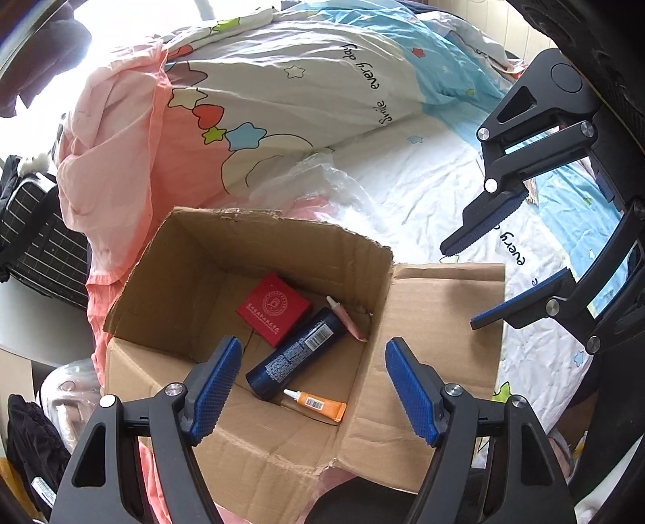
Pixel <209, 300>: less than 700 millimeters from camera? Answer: yes
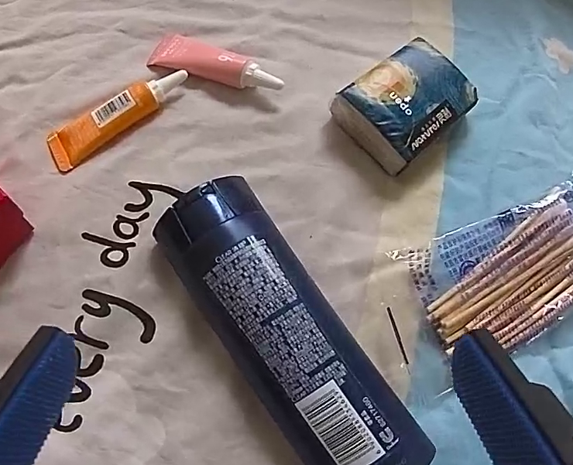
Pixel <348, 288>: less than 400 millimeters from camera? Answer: yes
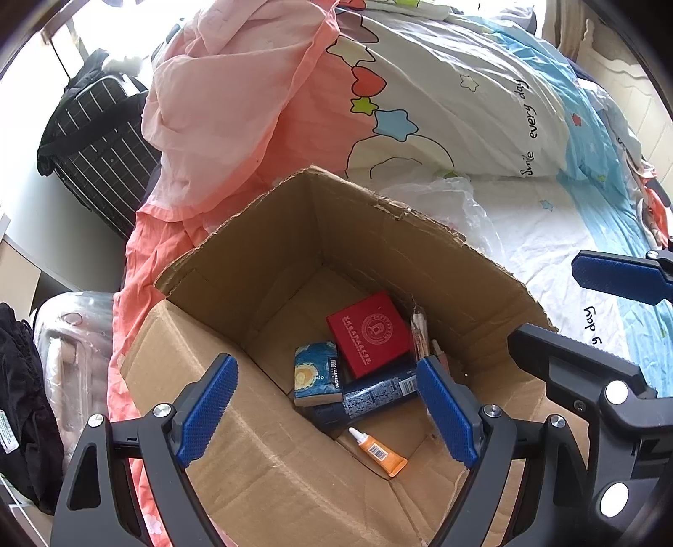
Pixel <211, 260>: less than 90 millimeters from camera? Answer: no
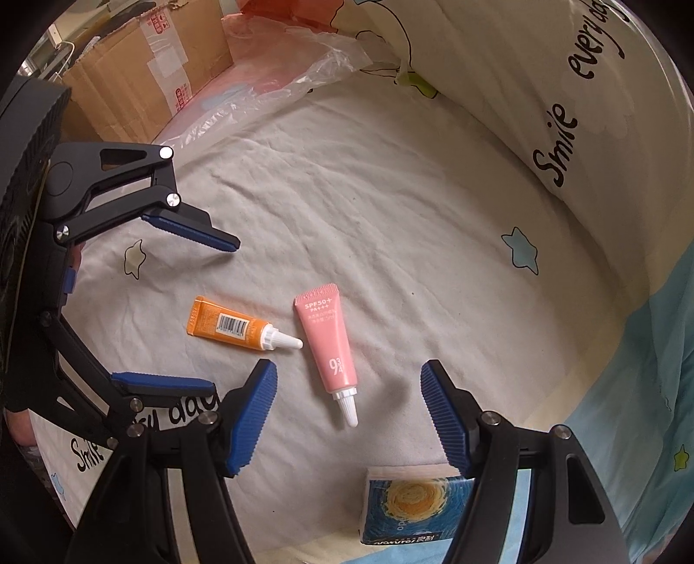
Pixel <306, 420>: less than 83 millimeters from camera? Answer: no
